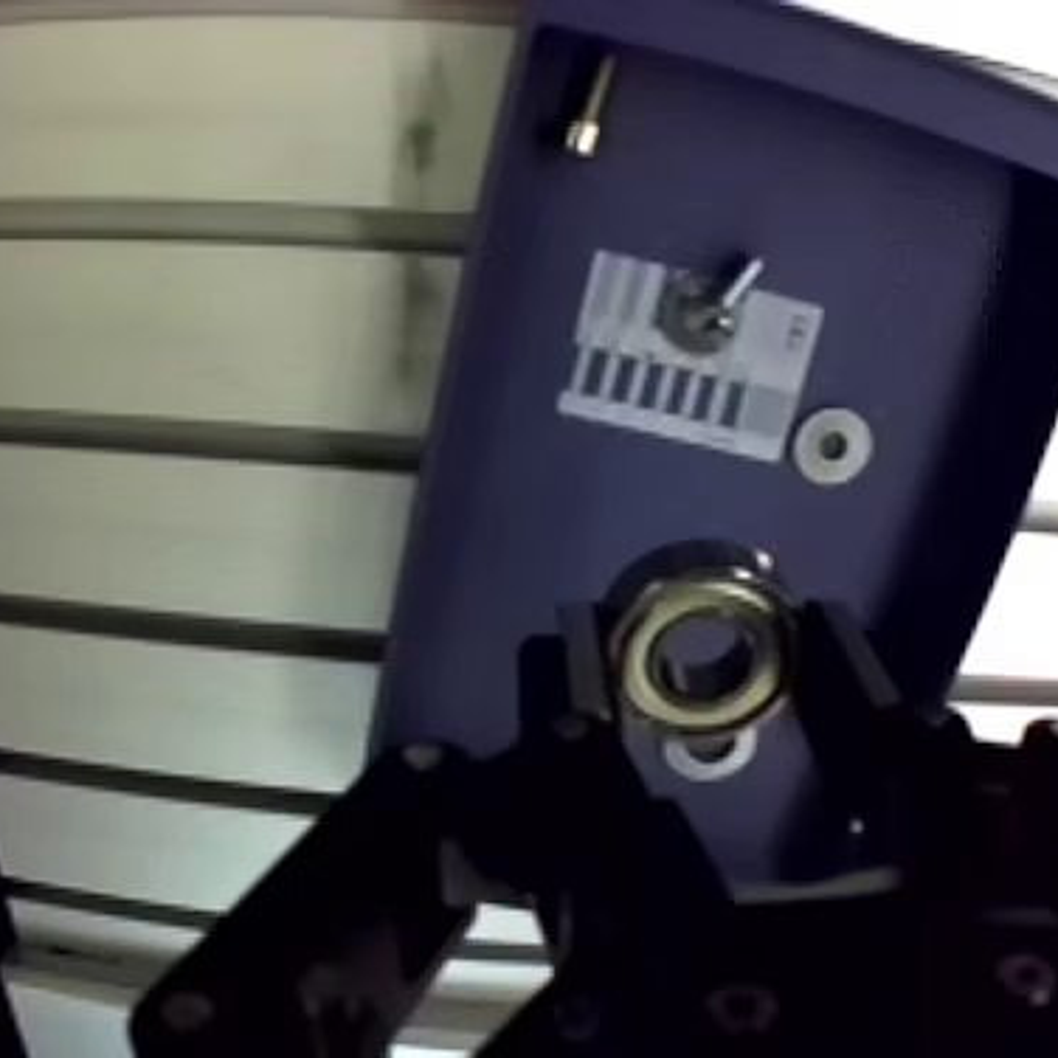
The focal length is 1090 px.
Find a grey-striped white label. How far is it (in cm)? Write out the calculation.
Position in the image: (716, 400)
Edges: (574, 330), (804, 384)
Size in pixels = √((804 - 574)² + (384 - 330)²) = 236 px
Actual size ≈ 5.1 cm
Depth = focal length × actual size / size in pixels = 1090 × 5.1 / 236 = 23.6 cm
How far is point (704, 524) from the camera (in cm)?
23.9
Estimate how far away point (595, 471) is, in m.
0.23
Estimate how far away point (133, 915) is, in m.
0.30
